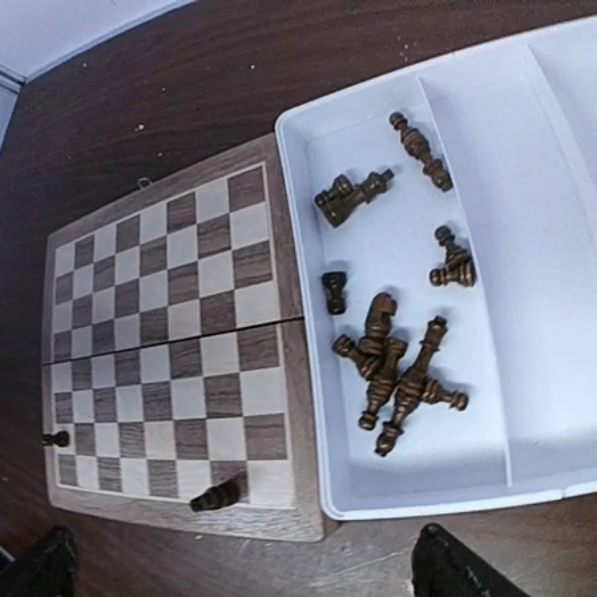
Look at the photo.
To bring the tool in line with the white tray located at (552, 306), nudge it right.
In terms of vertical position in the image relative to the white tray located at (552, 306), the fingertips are further down.
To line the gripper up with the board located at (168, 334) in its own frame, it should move 0.057 m left and 0.064 m down.
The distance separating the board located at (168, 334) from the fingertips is 0.259 m.
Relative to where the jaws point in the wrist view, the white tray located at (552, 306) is 0.003 m up.
